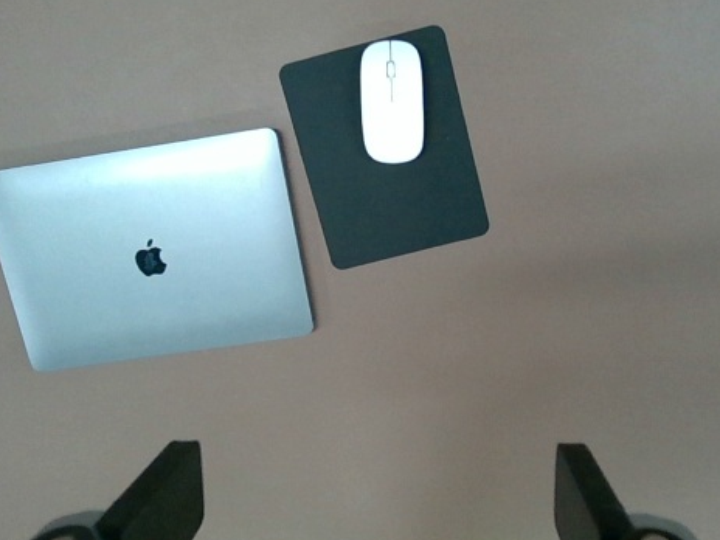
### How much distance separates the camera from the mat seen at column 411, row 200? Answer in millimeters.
I'd say 599 millimeters.

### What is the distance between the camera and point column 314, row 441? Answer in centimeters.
I'd say 67 centimeters.

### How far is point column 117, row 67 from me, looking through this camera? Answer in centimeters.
Close to 60 centimeters.

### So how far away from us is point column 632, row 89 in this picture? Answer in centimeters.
Approximately 55 centimeters.

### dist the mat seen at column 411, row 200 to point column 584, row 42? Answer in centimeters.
About 22 centimeters.

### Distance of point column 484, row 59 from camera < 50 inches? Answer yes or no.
yes

